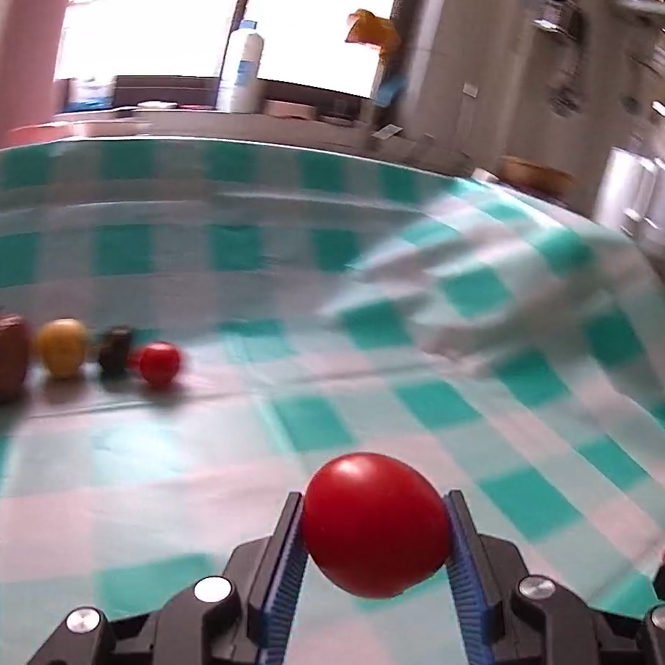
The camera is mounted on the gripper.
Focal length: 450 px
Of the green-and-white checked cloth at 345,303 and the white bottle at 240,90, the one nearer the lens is the green-and-white checked cloth.
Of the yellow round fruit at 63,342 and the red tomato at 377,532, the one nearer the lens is the red tomato.
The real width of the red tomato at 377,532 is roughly 4 centimeters.
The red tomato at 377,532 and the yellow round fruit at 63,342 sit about 29 centimeters from each other.
